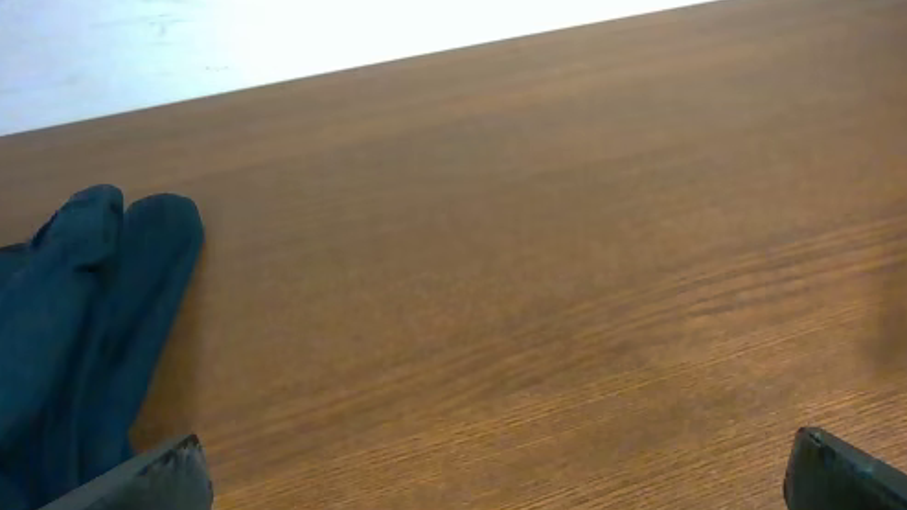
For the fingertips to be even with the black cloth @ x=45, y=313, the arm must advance 150mm.
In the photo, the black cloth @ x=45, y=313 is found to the left of the gripper.
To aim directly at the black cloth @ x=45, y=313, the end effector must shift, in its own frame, down.
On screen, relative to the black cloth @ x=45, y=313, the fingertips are lower.
